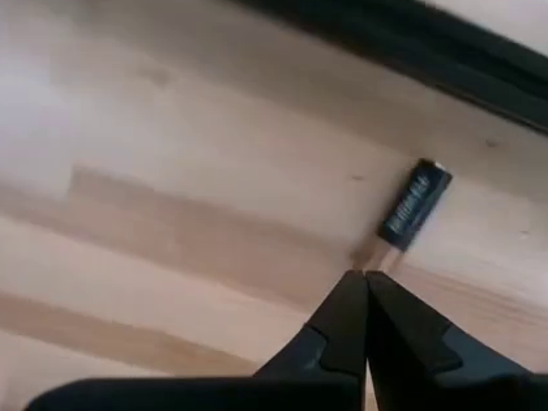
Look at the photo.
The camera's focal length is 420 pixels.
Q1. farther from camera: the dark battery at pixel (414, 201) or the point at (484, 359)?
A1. the dark battery at pixel (414, 201)

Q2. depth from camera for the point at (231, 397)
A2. approximately 3.5 centimetres

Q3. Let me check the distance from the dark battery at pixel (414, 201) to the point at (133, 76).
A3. approximately 11.1 centimetres

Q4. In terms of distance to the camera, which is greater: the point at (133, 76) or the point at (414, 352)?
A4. the point at (133, 76)

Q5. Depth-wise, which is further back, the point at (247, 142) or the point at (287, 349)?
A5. the point at (247, 142)

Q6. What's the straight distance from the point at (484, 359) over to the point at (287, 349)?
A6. approximately 3.0 centimetres

